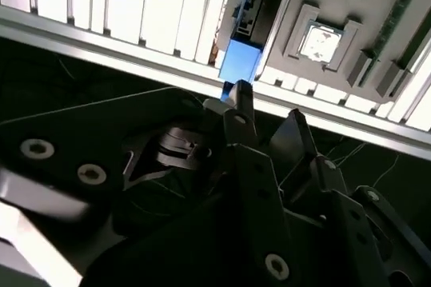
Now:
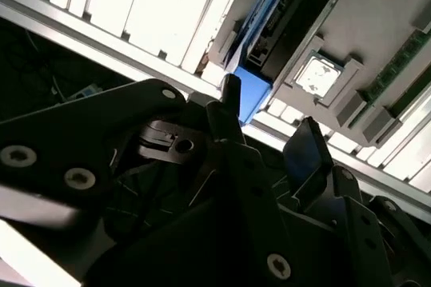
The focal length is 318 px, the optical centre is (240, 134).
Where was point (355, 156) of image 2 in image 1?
[374, 114]
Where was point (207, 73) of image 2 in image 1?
[219, 62]
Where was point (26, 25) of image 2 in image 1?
[58, 49]
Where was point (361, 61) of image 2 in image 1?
[359, 20]
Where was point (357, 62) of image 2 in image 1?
[355, 23]
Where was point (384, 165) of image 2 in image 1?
[405, 119]
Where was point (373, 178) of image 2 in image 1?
[397, 134]
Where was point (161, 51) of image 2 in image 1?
[175, 50]
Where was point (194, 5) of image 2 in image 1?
[196, 1]
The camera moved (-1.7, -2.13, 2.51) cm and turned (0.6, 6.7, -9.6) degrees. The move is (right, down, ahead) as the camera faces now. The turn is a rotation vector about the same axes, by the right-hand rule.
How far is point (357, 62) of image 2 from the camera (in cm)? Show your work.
In image 1: (355, 23)
Lens distortion: small
Corrected for the turn = (355, 23) rotated by (-0.6, -6.7, 9.6) degrees = (330, 48)
Parallax in x = 330 - 357 = -27 px
Pixels from centre = 330 - 240 = 90 px
Depth = (focal length * move right - pixels from centre * move ahead) / parallax = (318 * (-1.7) - 90 * 2.51) / (-27) = (-540.6 - 225.9) / (-27) = -766.5 / (-27) = 28.4 cm
